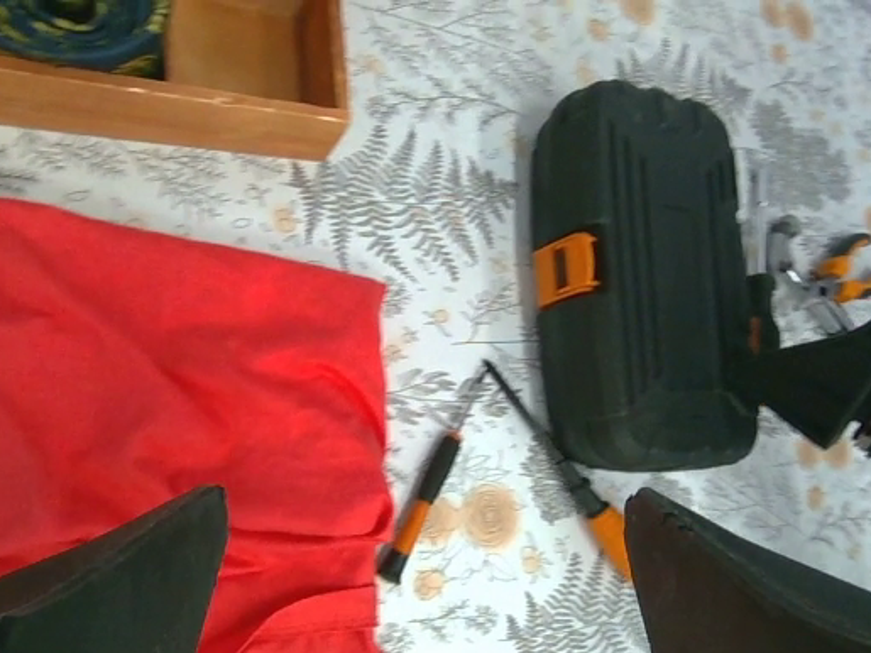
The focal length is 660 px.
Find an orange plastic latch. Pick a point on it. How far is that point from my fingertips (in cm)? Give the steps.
Where the fingertips would meet: pixel (421, 497), depth ~ 14.9 cm
Orange plastic latch: pixel (564, 263), depth ~ 39.7 cm
Forward = object depth - fingertip depth = 39.7 - 14.9 = 24.8 cm
Right of the fingertips ~ 8.0 cm
Down from the fingertips ~ -11.0 cm
Straight-line distance = sqrt(forward**2 + right**2 + down**2) = sqrt(24.8**2 + 8.0**2 + (-11.0)**2) = 28.3 cm
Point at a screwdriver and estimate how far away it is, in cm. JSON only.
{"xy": [394, 557], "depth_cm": 36.5}
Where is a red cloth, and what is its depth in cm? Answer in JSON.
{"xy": [90, 371], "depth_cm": 29.0}
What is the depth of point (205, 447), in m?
0.311
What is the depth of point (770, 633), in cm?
8.4
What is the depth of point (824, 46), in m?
0.633
